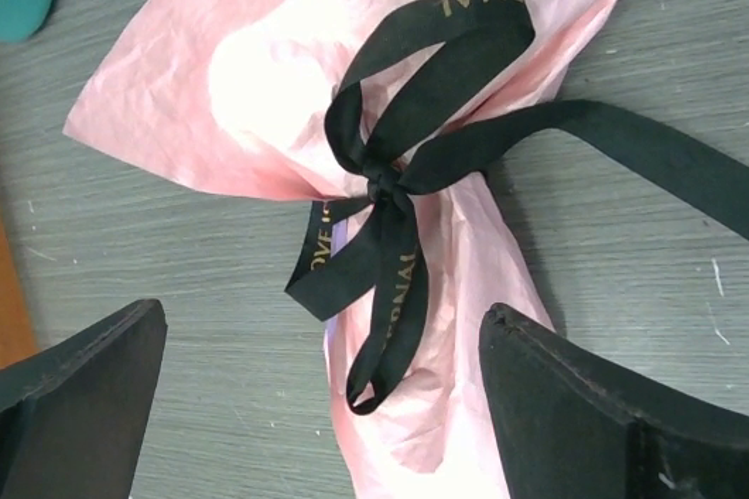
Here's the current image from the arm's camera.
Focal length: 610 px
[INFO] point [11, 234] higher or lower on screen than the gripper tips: higher
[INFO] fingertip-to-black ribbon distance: 5 inches
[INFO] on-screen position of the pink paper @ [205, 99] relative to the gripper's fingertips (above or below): above
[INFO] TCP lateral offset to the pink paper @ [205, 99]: left: 2 inches
